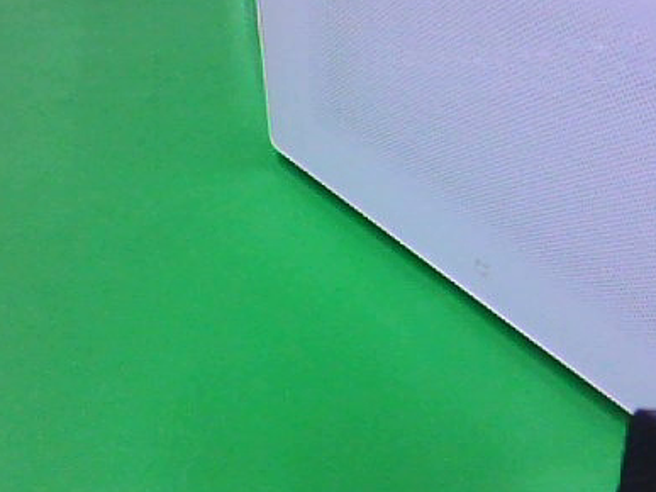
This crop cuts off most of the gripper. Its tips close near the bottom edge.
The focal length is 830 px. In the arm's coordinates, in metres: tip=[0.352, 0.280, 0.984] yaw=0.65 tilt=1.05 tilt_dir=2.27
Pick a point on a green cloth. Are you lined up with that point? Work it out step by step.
Green cloth: pixel (92, 309)
Going straight down, the gripper lands: below the picture
Gap right in the picture ≈ -0.134 m
Gap up in the picture ≈ 0.232 m
Picture right, in the arm's axes = (cos(yaw), sin(yaw)) = (cos(0.65), sin(0.65)) = (0.796, 0.605)
Picture up, in the arm's axes = (-sin(yaw), cos(yaw)) = (-0.605, 0.796)
Move = gap right * picture right + gap up * picture up = -0.134 * (0.796, 0.605) + 0.232 * (-0.605, 0.796) = (-0.247, 0.104) m
Target = tip + move = (0.352, 0.280) + (-0.247, 0.104) = (0.105, 0.384) m
Length of the move = sqrt((-0.247)^2 + 0.104^2) = 0.268 m
Lined up (within 0.02 m)? 0.268 >= 0.02, so no
